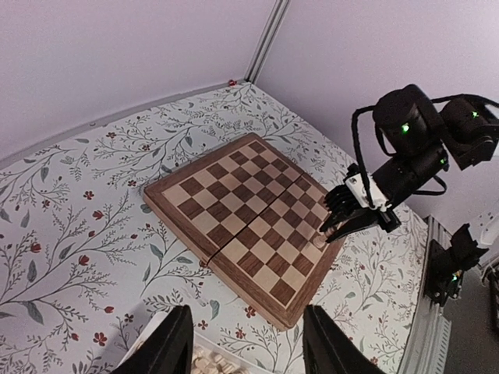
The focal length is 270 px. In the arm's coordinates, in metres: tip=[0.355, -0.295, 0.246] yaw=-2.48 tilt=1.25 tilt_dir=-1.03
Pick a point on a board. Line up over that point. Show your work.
Board: pixel (242, 206)
Going straight down, the gripper lands at: (176, 363)
Gap right in the image ≈ 0.066 m
Gap up in the image ≈ 0.240 m
Image right, in the arm's axes = (cos(yaw), sin(yaw)) = (cos(-2.48), sin(-2.48)) = (-0.789, -0.614)
Image up, in the arm's axes = (-sin(yaw), cos(yaw)) = (0.614, -0.789)
Move = gap right × image right + gap up × image up = 0.066 × (-0.789, -0.614) + 0.240 × (0.614, -0.789) = (0.095, -0.230) m
New position = tip + move = (0.355, -0.295) + (0.095, -0.230) = (0.450, -0.525) m
Distance to move = √(0.095² + (-0.230)²) = 0.249 m
Lined up before moving (within 0.02 m)? 0.249 ≥ 0.02, so no
